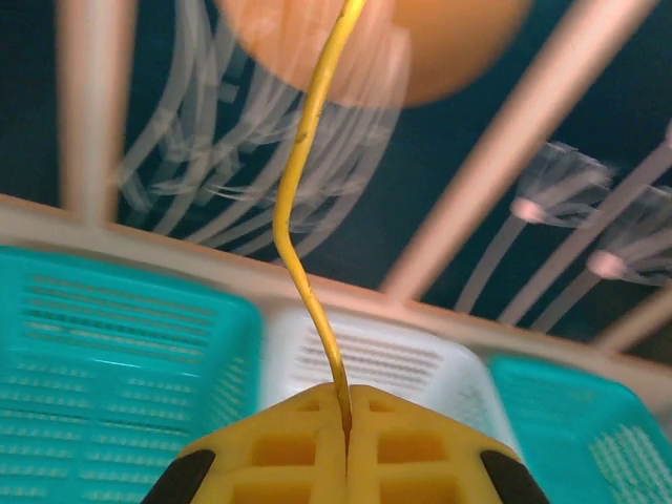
Relative to the camera, the surface at (36, 328) sits at a depth of 39.6 cm.
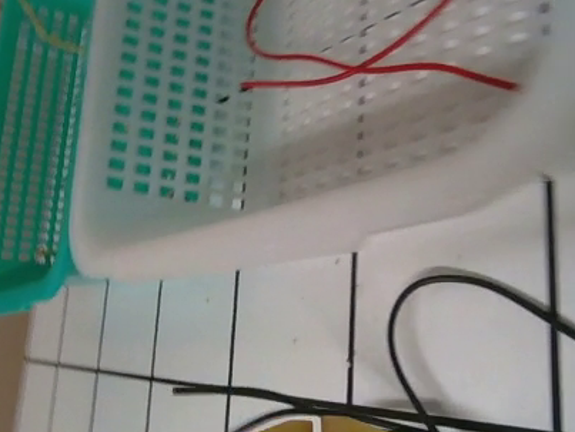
Relative to the camera, the surface at (445, 180) sits at a depth of 12.1 cm.
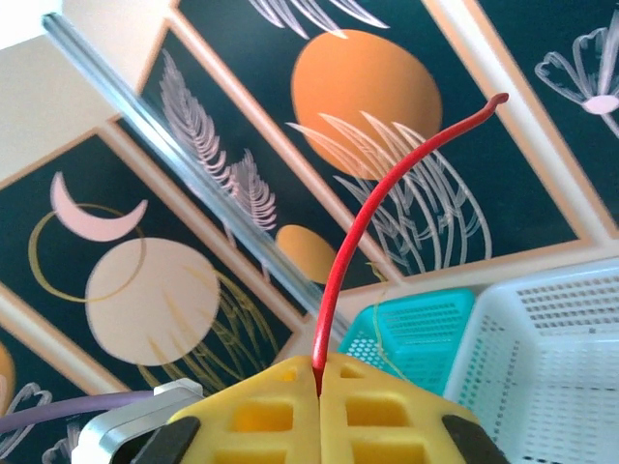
Relative to the camera, the surface at (454, 204) sits at a depth of 57.0 cm.
